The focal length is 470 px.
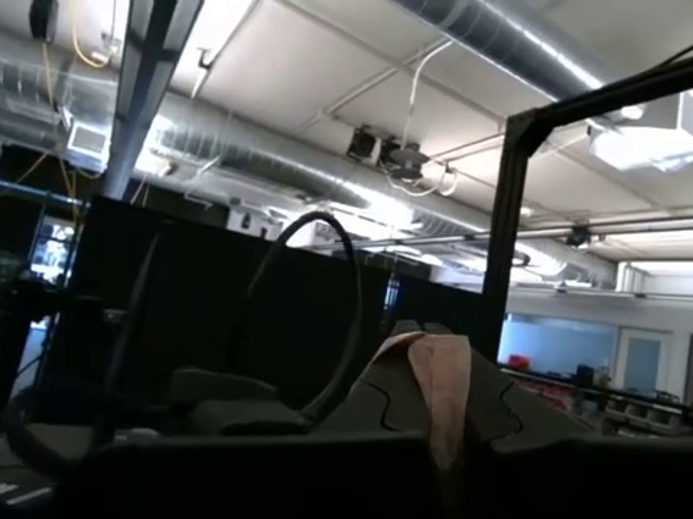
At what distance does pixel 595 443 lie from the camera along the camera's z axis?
37 millimetres

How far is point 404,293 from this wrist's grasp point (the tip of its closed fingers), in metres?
2.578

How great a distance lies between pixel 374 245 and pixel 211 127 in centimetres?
228.2

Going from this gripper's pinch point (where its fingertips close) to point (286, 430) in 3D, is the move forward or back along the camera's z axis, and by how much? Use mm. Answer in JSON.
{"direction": "forward", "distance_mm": 106}

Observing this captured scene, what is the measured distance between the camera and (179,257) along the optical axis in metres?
2.203

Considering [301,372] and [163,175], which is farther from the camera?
[163,175]

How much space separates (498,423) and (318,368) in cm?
241.5

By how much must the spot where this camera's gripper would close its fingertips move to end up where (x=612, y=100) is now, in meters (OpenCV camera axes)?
(0.327, -0.227, 0.471)

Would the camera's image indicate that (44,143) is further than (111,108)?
Yes

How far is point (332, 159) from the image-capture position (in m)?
4.465

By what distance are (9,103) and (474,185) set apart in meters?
4.154

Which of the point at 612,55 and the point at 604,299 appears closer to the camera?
the point at 612,55

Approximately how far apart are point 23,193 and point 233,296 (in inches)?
148.78

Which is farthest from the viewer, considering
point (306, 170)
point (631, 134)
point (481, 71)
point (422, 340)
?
point (306, 170)

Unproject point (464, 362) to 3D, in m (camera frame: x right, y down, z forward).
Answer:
(0.021, 0.018, 0.080)

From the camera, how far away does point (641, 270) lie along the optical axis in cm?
488.5

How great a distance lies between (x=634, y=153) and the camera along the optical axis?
2514 millimetres

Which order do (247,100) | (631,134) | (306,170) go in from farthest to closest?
(306,170) > (247,100) > (631,134)

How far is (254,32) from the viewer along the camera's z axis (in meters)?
2.977

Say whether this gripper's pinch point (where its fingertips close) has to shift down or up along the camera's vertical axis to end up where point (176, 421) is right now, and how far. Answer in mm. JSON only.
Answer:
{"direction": "down", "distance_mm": 69}

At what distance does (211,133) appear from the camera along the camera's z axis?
4023 mm

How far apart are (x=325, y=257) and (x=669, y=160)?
1.999 metres

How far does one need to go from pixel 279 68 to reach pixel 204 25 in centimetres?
54.2

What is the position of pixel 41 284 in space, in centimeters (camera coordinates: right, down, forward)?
(-53.6, 4.5, 86.1)

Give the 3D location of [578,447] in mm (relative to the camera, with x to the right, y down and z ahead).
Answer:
(20, 17, 39)

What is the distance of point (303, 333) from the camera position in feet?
7.871

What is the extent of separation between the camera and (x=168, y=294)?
216.3 centimetres
